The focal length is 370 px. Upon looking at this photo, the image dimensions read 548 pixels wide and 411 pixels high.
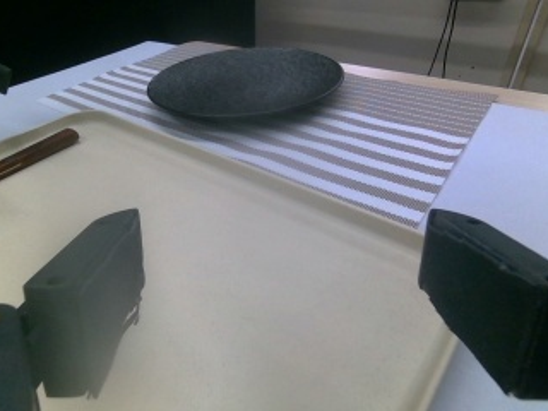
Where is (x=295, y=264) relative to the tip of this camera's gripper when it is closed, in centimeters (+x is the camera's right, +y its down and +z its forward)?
(1.1, 2.6, 9.3)

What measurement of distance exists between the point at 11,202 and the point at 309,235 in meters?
0.220

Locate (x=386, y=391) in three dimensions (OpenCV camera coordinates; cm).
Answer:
(4.4, 7.3, 15.0)

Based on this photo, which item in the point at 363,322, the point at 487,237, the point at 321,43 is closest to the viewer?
the point at 487,237

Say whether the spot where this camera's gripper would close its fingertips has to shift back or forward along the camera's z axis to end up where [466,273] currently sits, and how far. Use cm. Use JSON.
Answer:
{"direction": "back", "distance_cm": 2.9}

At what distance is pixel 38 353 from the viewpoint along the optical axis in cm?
6.3

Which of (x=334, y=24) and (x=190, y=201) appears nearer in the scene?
(x=190, y=201)

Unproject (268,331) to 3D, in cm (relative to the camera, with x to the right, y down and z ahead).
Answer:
(-0.3, 5.8, 17.3)

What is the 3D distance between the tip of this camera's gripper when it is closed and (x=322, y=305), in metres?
0.086

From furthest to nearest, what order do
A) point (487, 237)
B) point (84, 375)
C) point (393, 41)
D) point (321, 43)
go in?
point (321, 43) → point (393, 41) → point (487, 237) → point (84, 375)

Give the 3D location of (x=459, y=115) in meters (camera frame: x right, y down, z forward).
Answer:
(0.167, -0.081, 0.348)

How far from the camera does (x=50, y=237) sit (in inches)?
9.08

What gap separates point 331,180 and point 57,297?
0.228 metres

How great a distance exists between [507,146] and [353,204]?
0.478 feet

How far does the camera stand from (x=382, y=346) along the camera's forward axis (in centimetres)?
16.5

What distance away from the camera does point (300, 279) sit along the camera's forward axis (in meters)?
0.197

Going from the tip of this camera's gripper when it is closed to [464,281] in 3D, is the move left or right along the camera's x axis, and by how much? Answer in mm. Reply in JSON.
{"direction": "right", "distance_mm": 41}

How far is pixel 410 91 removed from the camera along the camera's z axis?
39.5 cm

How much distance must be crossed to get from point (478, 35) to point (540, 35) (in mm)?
167

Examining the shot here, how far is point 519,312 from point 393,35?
4.973ft

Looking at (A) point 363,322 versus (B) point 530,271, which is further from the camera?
(A) point 363,322

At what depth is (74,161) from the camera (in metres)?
0.305

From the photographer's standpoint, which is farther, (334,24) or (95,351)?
(334,24)

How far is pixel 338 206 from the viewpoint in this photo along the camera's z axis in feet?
0.759

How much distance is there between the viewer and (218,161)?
0.922ft

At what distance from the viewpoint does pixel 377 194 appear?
25.8cm

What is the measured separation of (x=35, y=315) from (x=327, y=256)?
0.165 metres
